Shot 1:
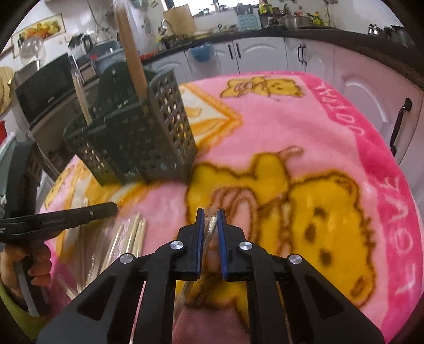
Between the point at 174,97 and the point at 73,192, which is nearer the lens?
point at 174,97
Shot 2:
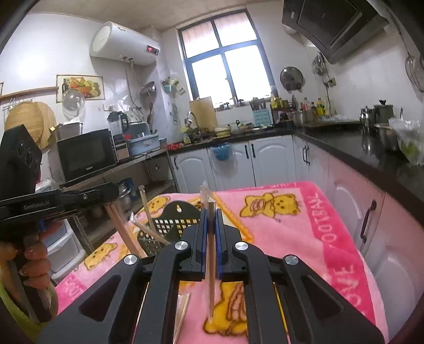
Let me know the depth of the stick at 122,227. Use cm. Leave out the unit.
15.2
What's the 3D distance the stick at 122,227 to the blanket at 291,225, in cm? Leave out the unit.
41.6
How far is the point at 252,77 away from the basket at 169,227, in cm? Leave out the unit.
207.9
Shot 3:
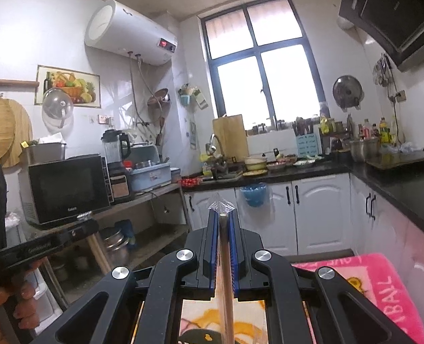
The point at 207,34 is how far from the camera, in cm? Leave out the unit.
211.0
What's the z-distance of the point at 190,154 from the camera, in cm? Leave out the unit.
201.7
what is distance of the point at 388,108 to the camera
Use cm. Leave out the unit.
115.9
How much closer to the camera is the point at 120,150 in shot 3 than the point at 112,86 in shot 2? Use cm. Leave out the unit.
17.7
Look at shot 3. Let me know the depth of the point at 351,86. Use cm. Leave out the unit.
138.9
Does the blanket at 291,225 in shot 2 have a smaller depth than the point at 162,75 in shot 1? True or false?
False
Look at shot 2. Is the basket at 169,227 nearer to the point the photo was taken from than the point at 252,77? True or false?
True
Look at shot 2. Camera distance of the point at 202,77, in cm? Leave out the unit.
200.8
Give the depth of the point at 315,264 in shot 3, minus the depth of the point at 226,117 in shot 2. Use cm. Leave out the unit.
-141.5
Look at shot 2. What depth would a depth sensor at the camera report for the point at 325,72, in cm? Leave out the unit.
109.0
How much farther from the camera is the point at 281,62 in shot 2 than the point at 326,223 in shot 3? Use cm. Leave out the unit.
29.2
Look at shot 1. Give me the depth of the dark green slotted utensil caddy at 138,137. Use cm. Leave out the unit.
15.4
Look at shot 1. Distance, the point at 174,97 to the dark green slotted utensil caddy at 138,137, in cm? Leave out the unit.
6.1
